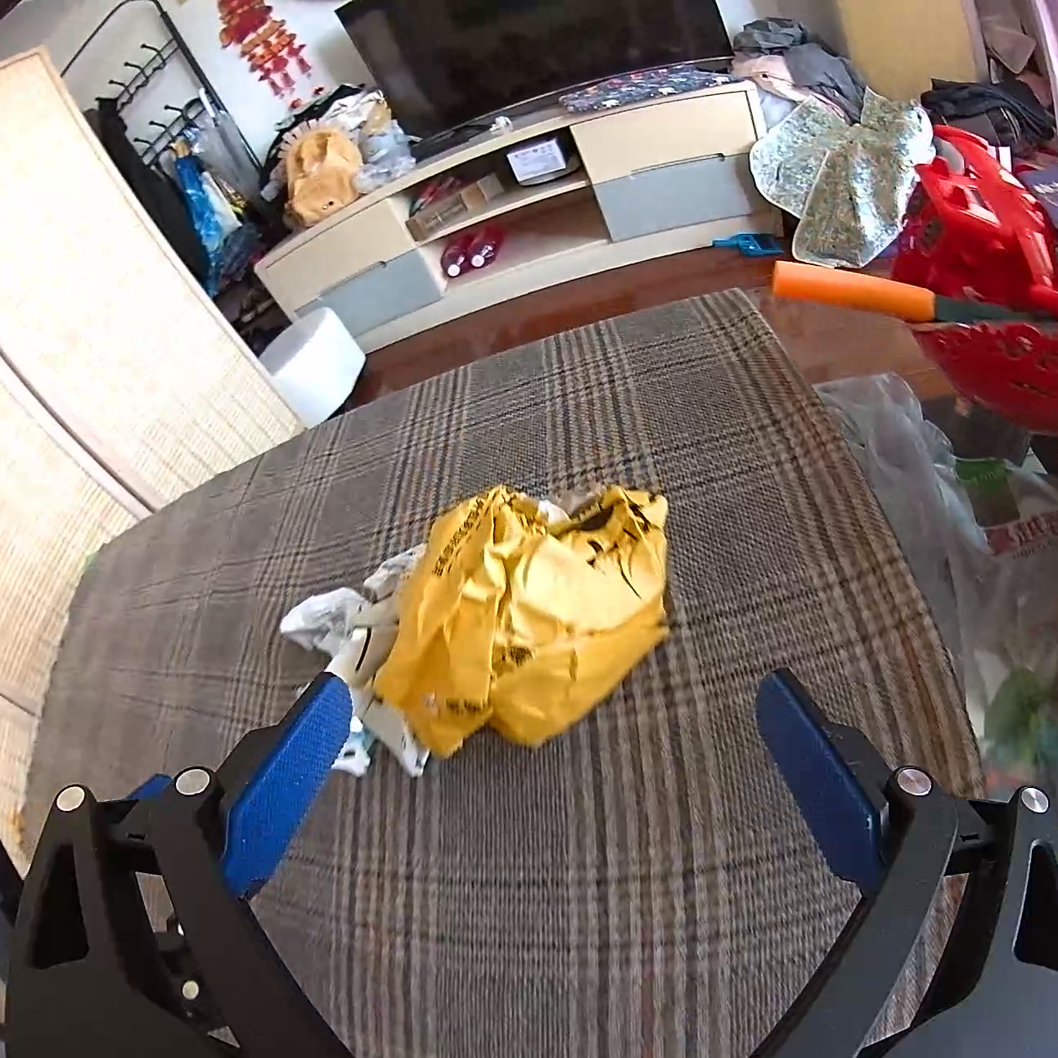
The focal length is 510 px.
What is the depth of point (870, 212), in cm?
80.7
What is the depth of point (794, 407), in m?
0.255
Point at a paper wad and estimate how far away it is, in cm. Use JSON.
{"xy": [529, 607], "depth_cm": 15.6}
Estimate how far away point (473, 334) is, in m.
1.302
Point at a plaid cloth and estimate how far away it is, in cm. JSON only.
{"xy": [620, 892], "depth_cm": 15.6}
